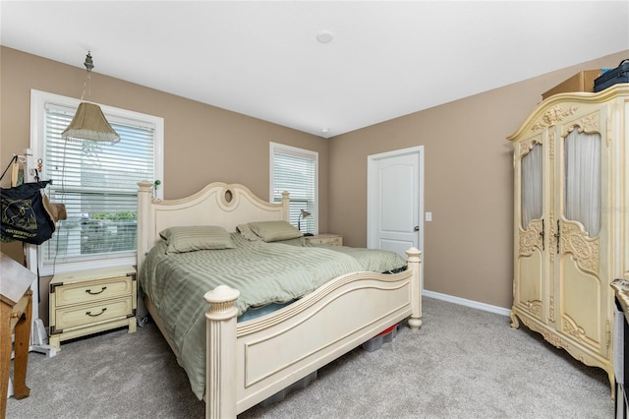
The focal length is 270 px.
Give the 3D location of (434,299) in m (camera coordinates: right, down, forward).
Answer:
(1.52, 1.14, 3.36)

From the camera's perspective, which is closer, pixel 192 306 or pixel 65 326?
pixel 192 306

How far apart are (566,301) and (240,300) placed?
228 centimetres

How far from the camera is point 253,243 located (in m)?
2.92

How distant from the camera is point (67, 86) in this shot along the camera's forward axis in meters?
2.45

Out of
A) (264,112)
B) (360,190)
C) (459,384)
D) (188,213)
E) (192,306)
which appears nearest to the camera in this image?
(192,306)

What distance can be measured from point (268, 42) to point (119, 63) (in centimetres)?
145

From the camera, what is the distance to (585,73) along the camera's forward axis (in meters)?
1.91

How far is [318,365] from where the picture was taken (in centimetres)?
164

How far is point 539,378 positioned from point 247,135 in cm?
380

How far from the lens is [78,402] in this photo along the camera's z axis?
5.06ft

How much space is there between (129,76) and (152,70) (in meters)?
0.32

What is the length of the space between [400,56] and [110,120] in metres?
2.85

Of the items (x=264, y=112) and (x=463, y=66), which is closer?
(x=463, y=66)

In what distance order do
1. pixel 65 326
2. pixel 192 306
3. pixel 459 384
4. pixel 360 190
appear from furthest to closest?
pixel 360 190 > pixel 65 326 > pixel 459 384 > pixel 192 306

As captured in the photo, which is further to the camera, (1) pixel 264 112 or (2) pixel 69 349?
(1) pixel 264 112

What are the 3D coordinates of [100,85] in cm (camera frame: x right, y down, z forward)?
(-209, -122, 260)

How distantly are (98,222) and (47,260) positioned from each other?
0.48 metres

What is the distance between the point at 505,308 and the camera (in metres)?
2.81

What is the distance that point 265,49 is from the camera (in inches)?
86.6

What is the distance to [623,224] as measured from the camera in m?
1.59

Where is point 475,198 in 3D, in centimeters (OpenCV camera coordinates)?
(185, -13, 306)

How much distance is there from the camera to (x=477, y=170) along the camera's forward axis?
3.04 metres
